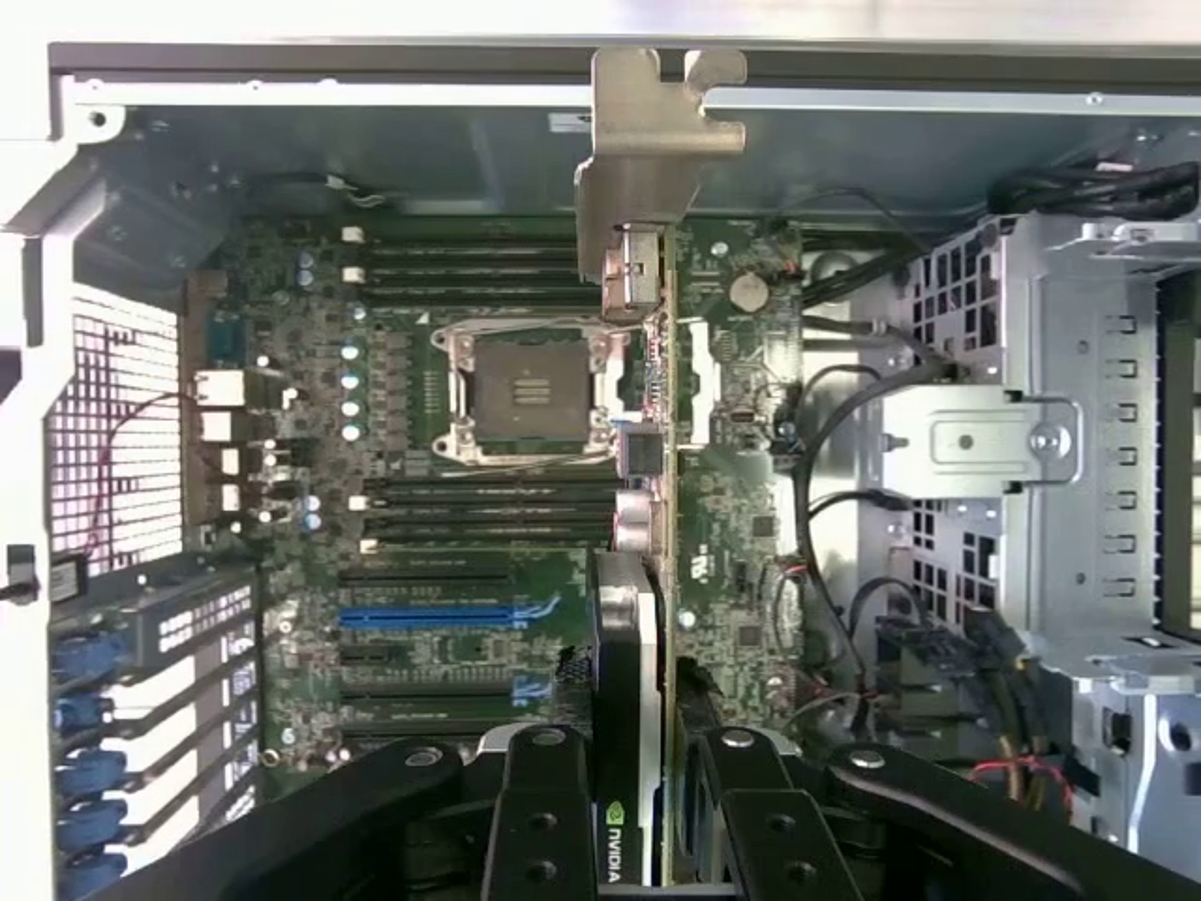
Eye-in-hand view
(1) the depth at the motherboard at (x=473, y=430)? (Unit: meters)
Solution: Depth: 0.384 meters.
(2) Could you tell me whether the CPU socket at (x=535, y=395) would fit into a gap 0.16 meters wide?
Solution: yes
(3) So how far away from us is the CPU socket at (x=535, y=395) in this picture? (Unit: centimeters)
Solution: Maybe 38.4 centimeters.
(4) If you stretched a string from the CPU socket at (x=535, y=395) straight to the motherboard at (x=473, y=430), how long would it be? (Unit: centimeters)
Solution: Close to 3.7 centimeters.
